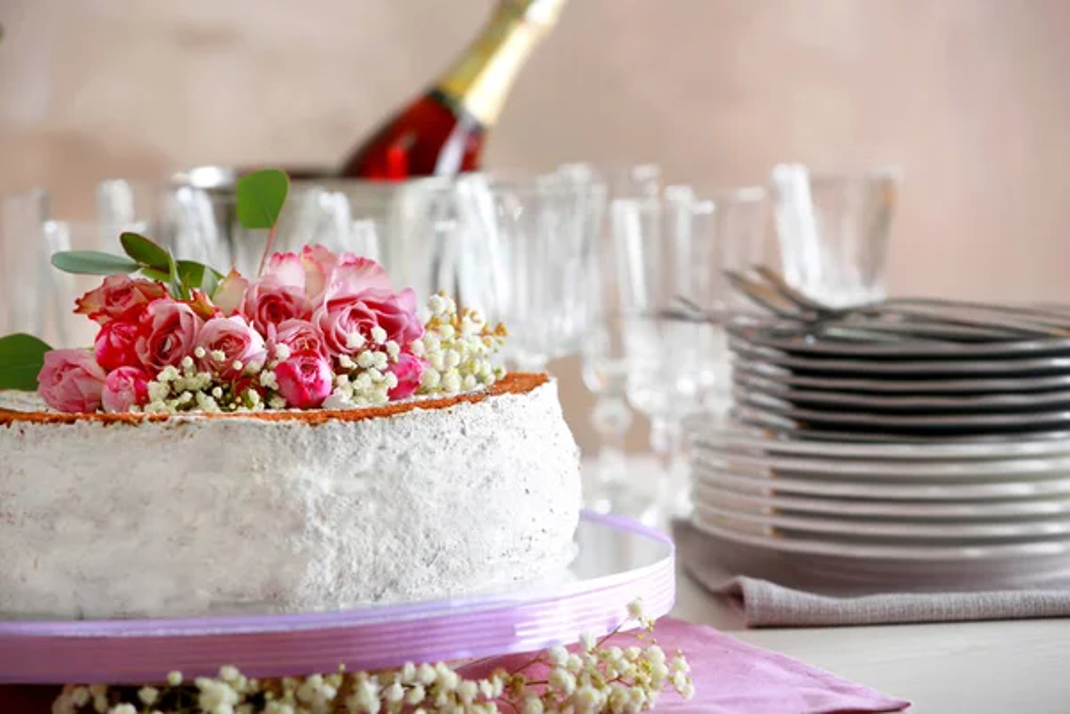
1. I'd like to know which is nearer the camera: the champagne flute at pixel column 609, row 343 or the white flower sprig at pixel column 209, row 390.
The white flower sprig is nearer the lens.
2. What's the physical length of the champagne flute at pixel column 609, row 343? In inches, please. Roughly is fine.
That's around 8 in.
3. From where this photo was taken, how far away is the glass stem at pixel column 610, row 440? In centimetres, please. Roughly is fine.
It's roughly 154 cm from the lens.
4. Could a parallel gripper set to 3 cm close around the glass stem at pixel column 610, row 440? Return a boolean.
True
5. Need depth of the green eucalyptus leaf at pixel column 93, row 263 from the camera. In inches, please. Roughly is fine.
40 in, roughly.
